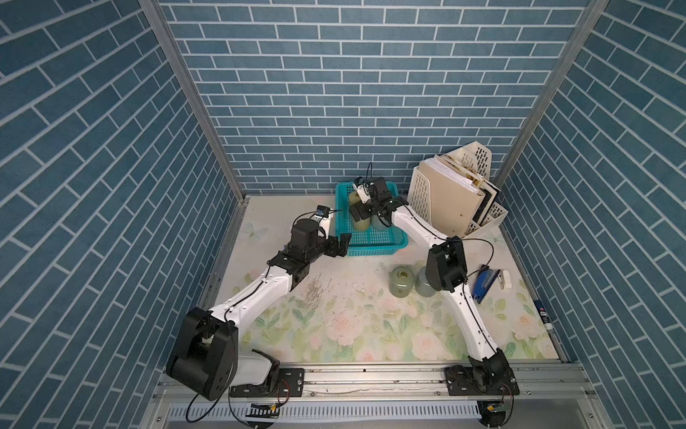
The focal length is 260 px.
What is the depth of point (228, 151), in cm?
108.3
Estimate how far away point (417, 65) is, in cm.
83.9
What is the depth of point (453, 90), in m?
0.906
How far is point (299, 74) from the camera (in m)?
0.861
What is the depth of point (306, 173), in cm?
118.1
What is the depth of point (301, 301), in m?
0.915
